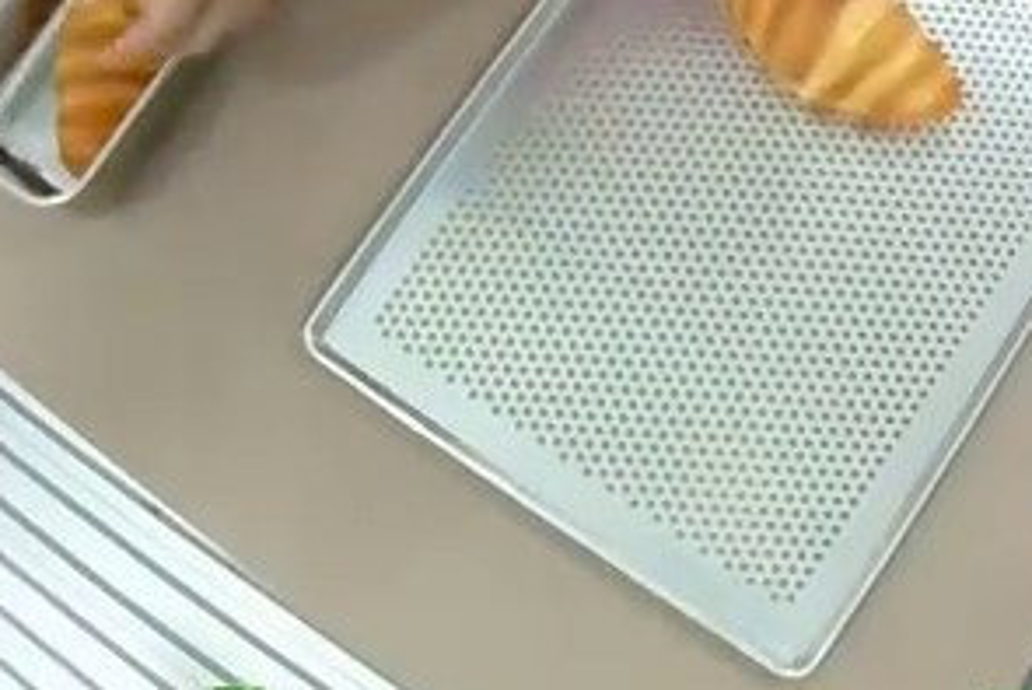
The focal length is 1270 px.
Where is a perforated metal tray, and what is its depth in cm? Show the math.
Pixel: (711, 316)
Edges: (511, 42), (1003, 370)
Size in the image = sqrt((1003 - 511)^2 + (370 - 42)^2) = 591 px
Real size ≈ 30.8 cm
Depth = focal length * real size / size in the image = 1270 * 30.8 / 591 = 66.2 cm
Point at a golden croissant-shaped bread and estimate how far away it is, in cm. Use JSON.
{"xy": [827, 33], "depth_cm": 60.9}
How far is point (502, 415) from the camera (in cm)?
63.2
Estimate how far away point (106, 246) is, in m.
0.65
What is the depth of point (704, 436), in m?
0.63
